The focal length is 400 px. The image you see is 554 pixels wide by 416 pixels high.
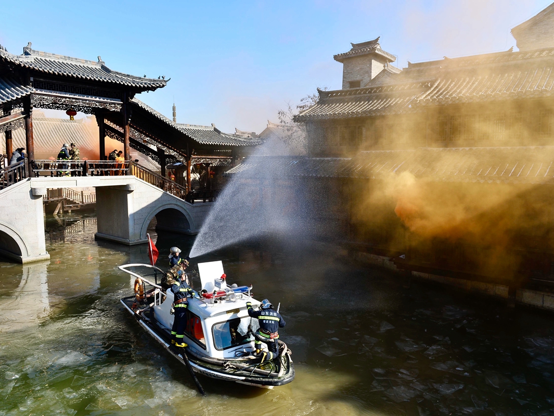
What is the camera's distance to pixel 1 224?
62.0ft

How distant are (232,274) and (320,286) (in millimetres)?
4379

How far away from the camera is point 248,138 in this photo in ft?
127

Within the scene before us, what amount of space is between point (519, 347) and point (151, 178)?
2253cm

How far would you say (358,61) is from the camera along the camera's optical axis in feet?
143

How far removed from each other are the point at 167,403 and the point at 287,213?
15.5m

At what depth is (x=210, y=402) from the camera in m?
9.22

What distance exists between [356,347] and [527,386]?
433cm

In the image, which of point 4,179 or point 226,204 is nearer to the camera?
point 4,179

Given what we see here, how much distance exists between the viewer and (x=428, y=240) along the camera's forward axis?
16659 millimetres

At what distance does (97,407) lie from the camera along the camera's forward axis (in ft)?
29.7

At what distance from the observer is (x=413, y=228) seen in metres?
16.9

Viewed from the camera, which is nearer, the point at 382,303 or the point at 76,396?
the point at 76,396

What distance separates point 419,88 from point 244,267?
1280cm

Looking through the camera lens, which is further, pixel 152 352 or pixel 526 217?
pixel 526 217

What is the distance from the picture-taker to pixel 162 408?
9.02m

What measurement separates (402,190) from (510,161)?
4269 millimetres

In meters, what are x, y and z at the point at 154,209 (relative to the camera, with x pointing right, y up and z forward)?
(-7.92, -0.10, 25.64)

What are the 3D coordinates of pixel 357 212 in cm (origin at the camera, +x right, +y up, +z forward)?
(400, -20, 1965)

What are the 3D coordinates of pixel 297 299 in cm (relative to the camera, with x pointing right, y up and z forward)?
(80, -357, 1558)

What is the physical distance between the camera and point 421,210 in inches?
665

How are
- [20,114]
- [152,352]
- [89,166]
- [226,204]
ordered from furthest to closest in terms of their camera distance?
[226,204], [89,166], [20,114], [152,352]

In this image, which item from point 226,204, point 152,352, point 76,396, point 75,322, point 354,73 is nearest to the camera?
point 76,396
